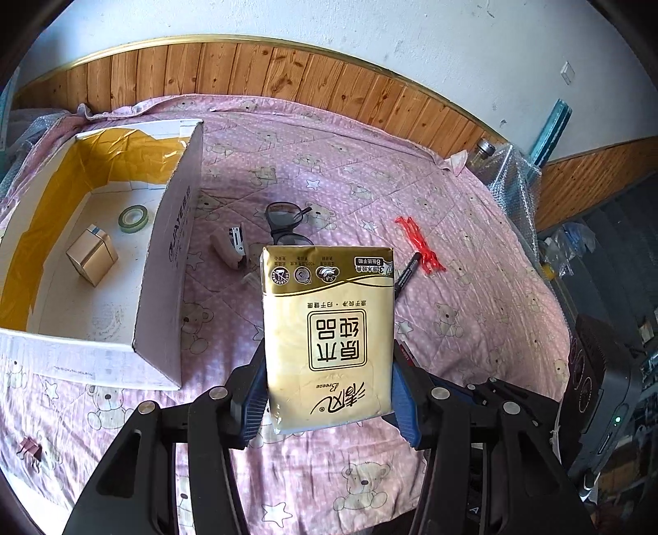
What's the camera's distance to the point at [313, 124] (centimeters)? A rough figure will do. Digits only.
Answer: 59
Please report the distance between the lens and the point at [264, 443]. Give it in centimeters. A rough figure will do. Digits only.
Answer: 19
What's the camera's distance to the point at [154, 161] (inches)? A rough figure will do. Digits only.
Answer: 11
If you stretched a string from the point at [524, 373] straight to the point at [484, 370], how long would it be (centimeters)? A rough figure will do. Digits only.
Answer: 13
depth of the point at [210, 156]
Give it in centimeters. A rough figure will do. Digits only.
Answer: 40
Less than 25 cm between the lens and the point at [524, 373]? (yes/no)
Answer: No
